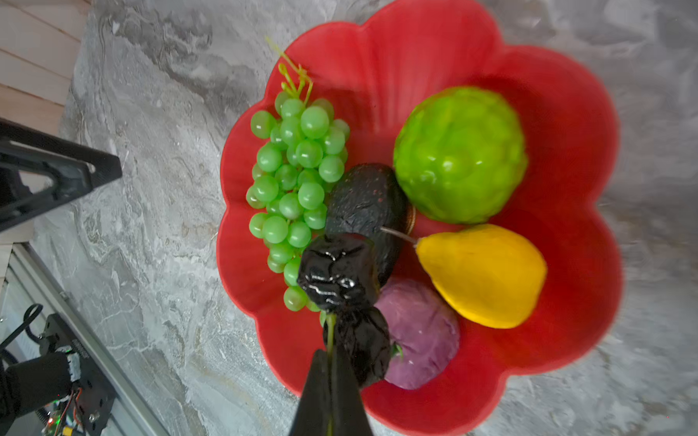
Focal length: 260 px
Q1. What distance separates the tiny black berries at (340, 276) from the camera? (Unit: m)
A1. 0.096 metres.

Q2. As seen in the photo, which lies farther from the camera: the spot at pixel (314, 399) or the spot at pixel (269, 97)?
A2. The spot at pixel (269, 97).

Q3. How far is the spot at pixel (442, 129) from me, looking through this camera? (Unit: m)
A3. 0.130 metres.

Q4. Find the depth of the spot at pixel (246, 55). (Unit: m)
A4. 0.272 metres.

Q5. what depth is the spot at pixel (130, 425) at
(Unit: m)
A5. 0.315 metres.

Q6. distance from camera to the spot at pixel (318, 377)? (Unit: m)
A6. 0.077 metres.

Q7. dist the spot at pixel (442, 129) to the tiny black berries at (340, 276)? (Unit: m)
A7. 0.084 metres.

